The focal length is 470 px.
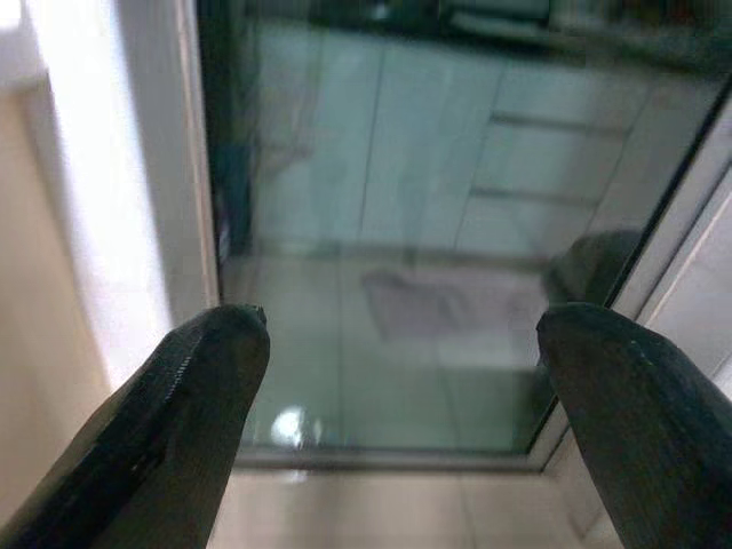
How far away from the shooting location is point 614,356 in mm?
74

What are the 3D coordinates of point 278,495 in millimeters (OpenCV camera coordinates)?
(-169, 401, 843)

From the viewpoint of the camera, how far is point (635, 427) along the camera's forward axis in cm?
7.0

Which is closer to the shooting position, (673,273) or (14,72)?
(14,72)

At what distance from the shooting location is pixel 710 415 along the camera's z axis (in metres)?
0.060

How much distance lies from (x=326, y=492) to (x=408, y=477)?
0.162m

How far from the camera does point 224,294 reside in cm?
78.6

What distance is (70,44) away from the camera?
12.50 inches

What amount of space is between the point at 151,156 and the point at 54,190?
0.246ft

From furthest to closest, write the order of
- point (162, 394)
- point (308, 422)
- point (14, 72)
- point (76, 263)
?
1. point (308, 422)
2. point (76, 263)
3. point (14, 72)
4. point (162, 394)

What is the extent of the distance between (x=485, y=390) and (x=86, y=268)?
28.00 inches

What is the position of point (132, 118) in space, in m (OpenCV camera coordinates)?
(-0.182, -0.118, 0.351)

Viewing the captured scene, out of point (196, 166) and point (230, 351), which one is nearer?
point (230, 351)

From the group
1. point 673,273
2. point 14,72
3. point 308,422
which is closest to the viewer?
point 14,72

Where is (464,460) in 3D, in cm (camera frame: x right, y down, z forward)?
(18.5, 37.1, 93.1)

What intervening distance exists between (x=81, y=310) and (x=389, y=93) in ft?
1.472

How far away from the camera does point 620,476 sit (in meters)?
0.072

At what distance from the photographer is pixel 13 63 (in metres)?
0.287

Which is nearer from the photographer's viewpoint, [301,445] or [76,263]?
[76,263]

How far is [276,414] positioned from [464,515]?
39.6 centimetres

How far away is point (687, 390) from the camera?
0.064 m

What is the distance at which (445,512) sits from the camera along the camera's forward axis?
2.819ft

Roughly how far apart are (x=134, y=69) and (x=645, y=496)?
0.387m
